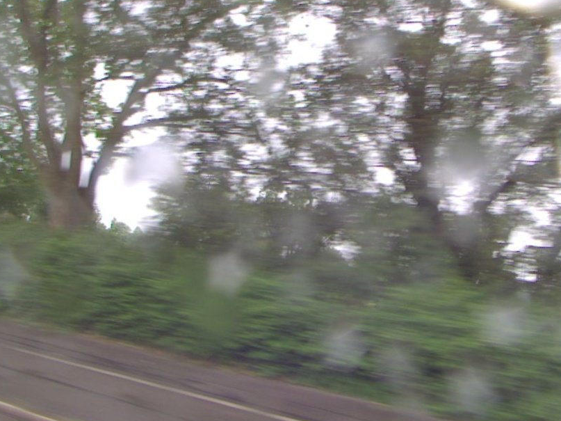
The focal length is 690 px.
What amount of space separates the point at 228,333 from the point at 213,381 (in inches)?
47.7

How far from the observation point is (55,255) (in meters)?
12.3

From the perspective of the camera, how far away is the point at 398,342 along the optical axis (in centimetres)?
849

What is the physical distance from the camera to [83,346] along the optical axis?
33.8ft

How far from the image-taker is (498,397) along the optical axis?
7916 millimetres

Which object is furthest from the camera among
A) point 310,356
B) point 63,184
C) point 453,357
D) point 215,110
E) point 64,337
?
point 63,184

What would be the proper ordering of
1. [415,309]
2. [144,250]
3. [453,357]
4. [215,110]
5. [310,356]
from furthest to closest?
[144,250], [215,110], [310,356], [415,309], [453,357]

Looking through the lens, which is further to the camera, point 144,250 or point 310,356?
point 144,250

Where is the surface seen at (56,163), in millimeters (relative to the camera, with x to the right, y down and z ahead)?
(-5008, -981, 15770)

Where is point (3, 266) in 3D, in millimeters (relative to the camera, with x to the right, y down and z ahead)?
(-5133, 1027, 12908)

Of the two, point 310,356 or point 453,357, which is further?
point 310,356

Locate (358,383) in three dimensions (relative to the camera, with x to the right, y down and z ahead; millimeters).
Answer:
(1019, 2156, 8736)

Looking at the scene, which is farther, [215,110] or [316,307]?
[215,110]

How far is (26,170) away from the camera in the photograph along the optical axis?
764 inches

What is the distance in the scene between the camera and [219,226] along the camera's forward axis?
1175cm

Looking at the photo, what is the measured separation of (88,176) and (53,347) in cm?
710

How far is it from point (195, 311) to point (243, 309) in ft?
2.66

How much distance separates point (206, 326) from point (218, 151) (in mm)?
6272

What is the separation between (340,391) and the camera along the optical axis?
876 cm

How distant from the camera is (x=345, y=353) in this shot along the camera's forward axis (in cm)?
881

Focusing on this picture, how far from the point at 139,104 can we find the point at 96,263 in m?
6.81

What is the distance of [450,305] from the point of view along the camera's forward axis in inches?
345

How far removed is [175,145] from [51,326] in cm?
376
